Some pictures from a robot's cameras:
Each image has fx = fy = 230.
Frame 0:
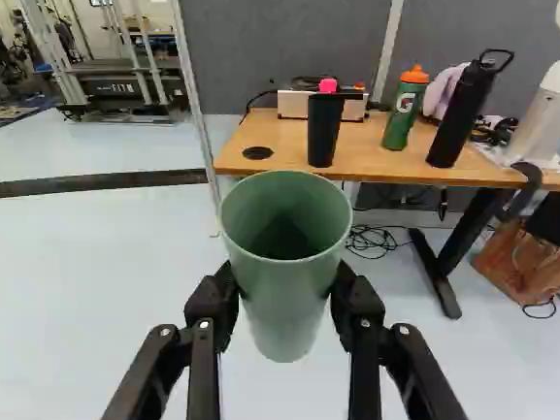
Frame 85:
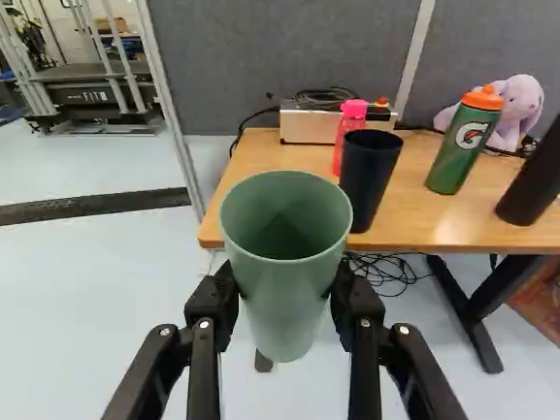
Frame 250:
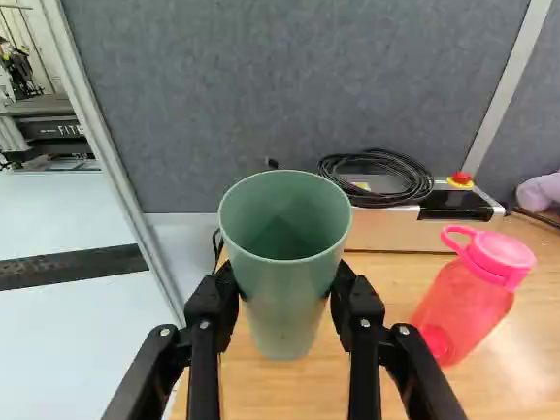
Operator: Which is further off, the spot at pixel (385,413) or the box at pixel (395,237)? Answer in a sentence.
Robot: The farther one is the box at pixel (395,237).
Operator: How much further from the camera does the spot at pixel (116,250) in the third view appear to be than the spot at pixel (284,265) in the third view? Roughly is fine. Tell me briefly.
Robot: Estimated 133 cm.
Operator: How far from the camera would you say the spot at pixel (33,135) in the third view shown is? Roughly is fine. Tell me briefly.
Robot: About 230 cm.
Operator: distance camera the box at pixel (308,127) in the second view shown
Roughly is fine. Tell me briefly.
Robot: About 72 cm from the camera.
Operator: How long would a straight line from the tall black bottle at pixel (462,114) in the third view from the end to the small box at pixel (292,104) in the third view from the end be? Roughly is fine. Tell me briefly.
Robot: Straight line: 57 cm.
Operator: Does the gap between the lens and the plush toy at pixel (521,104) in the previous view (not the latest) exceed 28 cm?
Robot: yes
